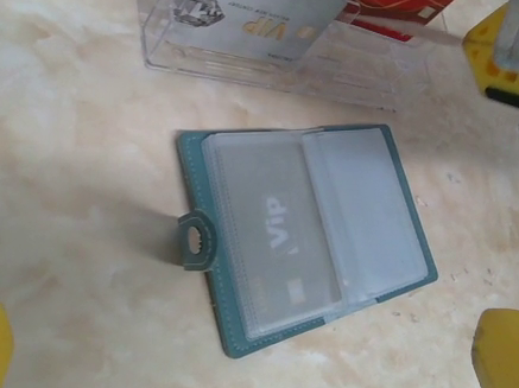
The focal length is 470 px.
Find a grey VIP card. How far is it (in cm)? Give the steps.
Location: (274, 237)
Edges: (247, 132), (294, 322)
Size in pixels = √((294 − 247)² + (322 − 132)²) = 196 px
Real size ≈ 9.4 cm
Distance = focal length × real size / size in pixels = 470 × 9.4 / 196 = 22.5 cm
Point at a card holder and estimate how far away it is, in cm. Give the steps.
Location: (303, 220)
Edges: (265, 131), (327, 320)
Size in pixels = √((327 − 265)² + (320 − 131)²) = 199 px
Real size ≈ 10.0 cm
Distance = focal length × real size / size in pixels = 470 × 10.0 / 199 = 23.6 cm
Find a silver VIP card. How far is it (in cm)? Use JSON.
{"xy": [238, 8], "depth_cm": 23.2}
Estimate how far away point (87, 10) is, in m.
0.22
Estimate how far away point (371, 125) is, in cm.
29.9
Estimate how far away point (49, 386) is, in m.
0.16
